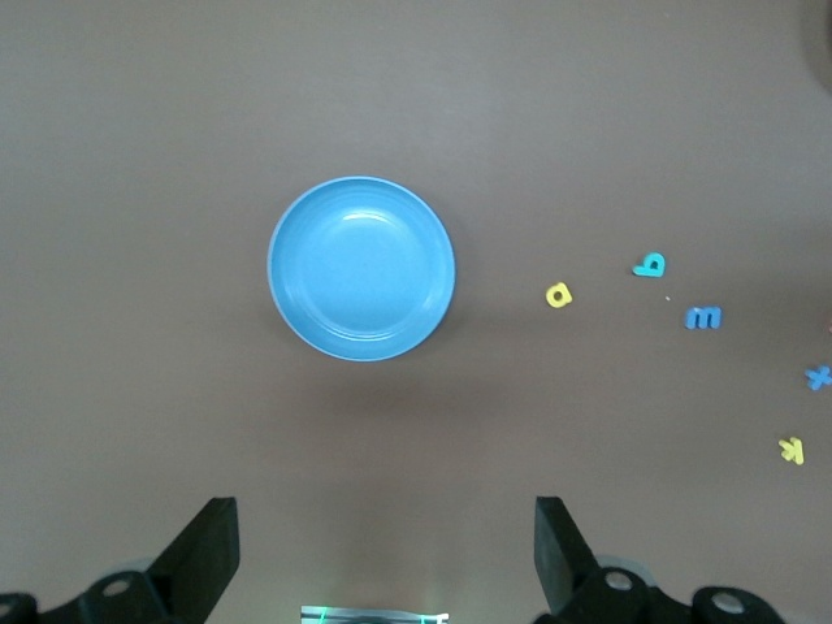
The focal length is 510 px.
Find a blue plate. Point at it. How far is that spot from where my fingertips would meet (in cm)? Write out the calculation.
Where the fingertips would meet: pixel (388, 508), depth ≈ 16.4 cm
Blue plate: pixel (362, 272), depth ≈ 55.4 cm
Ahead = object depth - fingertip depth = 55.4 - 16.4 = 39.0 cm
Right of the fingertips ≈ -5.3 cm
Down from the fingertips ≈ -11.2 cm
Straight-line distance = √(ahead² + right² + down²) = √(39.0² + (-5.3)² + (-11.2)²) = 40.9 cm
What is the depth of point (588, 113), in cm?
52.1
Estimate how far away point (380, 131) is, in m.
0.526
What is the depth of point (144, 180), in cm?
53.7
